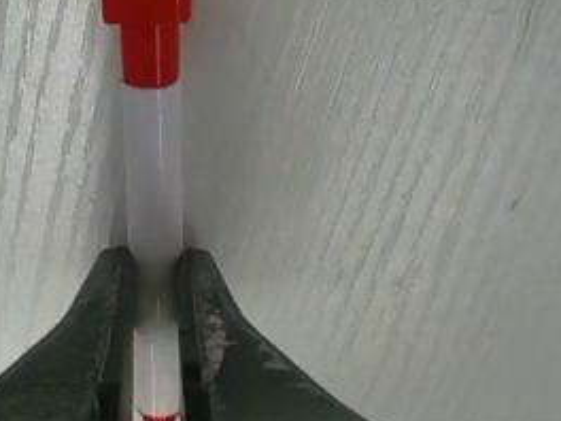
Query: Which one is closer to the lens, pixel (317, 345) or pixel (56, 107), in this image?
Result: pixel (56, 107)
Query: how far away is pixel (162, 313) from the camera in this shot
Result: 0.148 m
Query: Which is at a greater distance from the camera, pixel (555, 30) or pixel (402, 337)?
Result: pixel (402, 337)
